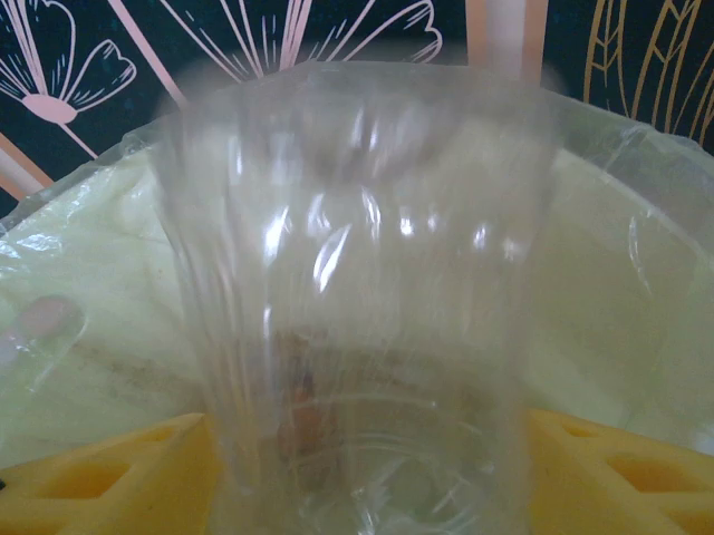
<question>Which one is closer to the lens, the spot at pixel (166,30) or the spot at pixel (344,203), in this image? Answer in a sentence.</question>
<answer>In the comparison between the spot at pixel (166,30) and the spot at pixel (344,203), the closer to the camera is the spot at pixel (344,203).</answer>
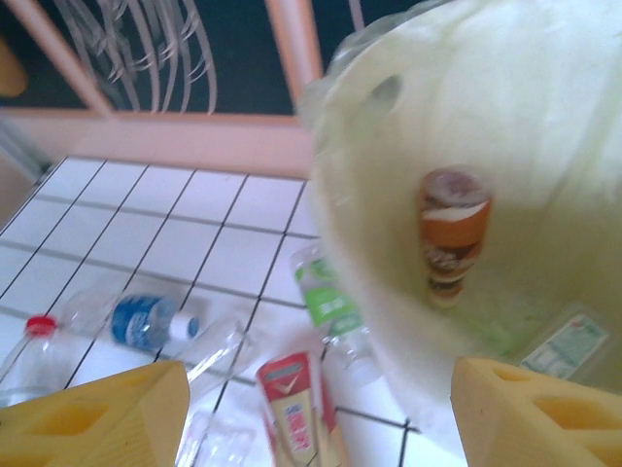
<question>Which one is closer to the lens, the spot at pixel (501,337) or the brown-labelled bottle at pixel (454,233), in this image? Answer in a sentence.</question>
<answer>In the comparison between the spot at pixel (501,337) and the brown-labelled bottle at pixel (454,233), the closer to the camera is the brown-labelled bottle at pixel (454,233).</answer>
